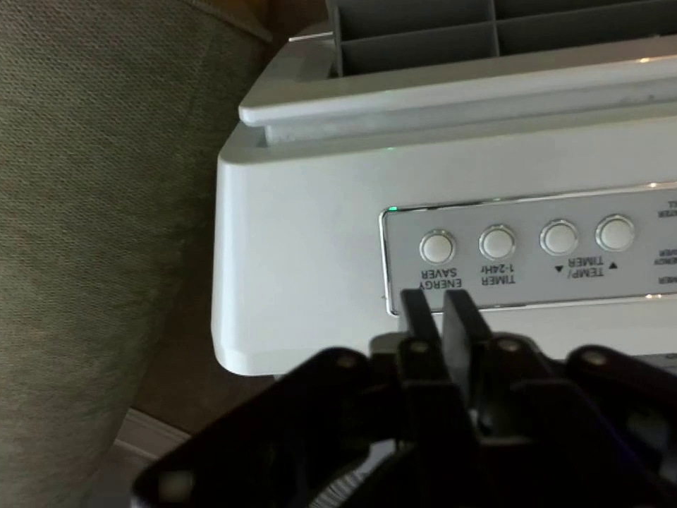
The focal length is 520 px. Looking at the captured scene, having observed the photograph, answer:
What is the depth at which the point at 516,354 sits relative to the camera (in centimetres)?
12.4

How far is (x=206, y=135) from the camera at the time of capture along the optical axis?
1.300ft

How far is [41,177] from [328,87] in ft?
0.80

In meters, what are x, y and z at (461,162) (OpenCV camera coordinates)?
(0.053, -0.039, 0.223)

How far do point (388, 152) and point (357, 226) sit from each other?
3.6cm

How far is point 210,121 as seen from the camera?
0.39 meters

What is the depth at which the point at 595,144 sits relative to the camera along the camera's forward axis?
0.21 meters

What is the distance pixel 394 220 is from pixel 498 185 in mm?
47

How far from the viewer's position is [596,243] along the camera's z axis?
0.22 m

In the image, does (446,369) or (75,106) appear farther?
(75,106)

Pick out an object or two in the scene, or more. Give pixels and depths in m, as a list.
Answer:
- ENERGY SAVER button [437, 248]: 0.231 m

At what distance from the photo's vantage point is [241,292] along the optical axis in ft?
0.81

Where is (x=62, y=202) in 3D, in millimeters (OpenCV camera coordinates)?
(-202, -38, 380)

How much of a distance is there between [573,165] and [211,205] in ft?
1.01

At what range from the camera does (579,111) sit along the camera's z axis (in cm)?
22.0

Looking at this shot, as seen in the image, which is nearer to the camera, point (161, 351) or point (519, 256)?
point (519, 256)

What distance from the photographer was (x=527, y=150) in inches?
8.59

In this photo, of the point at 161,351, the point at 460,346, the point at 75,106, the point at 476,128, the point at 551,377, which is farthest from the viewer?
the point at 161,351
